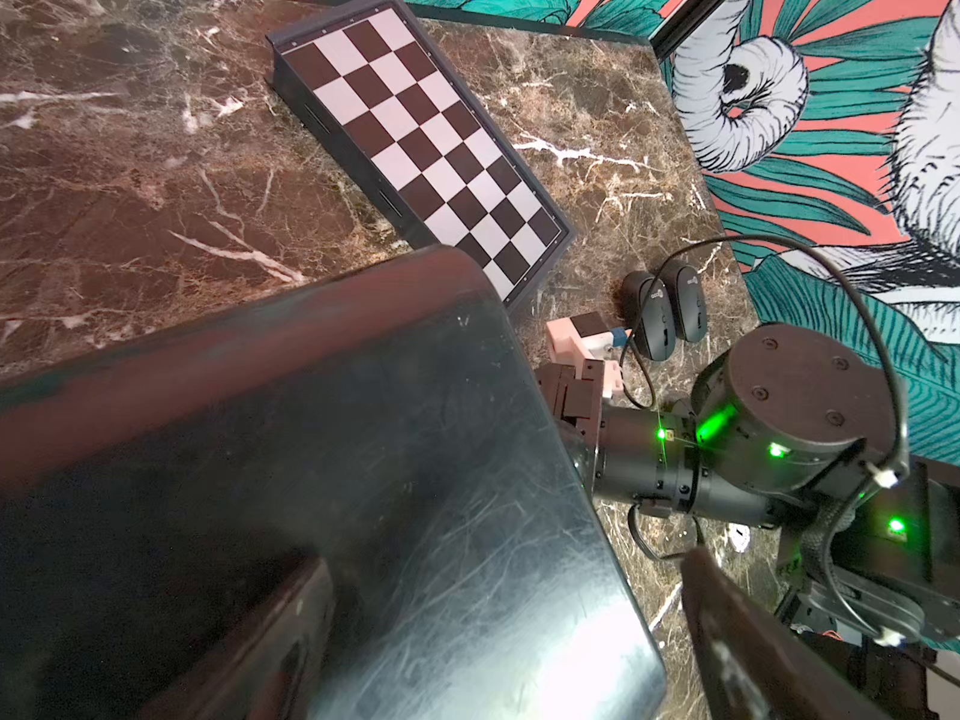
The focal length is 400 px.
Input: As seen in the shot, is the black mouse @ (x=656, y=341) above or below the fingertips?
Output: Above.
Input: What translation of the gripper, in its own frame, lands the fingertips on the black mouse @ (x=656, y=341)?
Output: Right 16.4 centimeters / down 10.0 centimeters / forward 32.8 centimeters.
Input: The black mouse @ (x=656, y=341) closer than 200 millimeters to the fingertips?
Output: No.
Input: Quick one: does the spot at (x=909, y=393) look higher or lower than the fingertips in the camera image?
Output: Higher.
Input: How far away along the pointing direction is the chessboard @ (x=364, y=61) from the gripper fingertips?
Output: 30.3 centimeters.
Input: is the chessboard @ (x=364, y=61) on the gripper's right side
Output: No.
